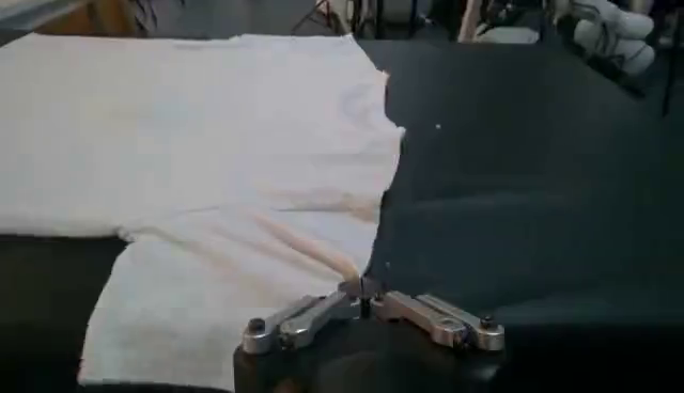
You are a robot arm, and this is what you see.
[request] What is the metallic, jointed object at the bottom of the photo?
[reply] It is a robotic gripper.
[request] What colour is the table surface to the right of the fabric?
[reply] The table surface is very dark, close to black.
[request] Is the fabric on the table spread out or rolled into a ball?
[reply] The fabric is spread out on the table.
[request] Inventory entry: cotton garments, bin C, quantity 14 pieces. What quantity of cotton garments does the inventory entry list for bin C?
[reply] The entry lists 14 pieces.
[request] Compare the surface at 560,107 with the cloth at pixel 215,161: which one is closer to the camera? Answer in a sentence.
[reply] The cloth at pixel 215,161 is nearer.
